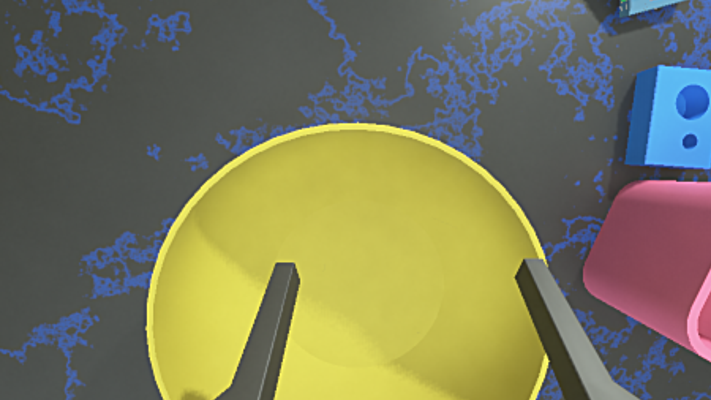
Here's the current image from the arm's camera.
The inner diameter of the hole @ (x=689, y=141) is 1 centimetre.
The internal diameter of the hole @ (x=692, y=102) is 2 centimetres.
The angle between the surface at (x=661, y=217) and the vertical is 0°.
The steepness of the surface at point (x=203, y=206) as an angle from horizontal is 82°.
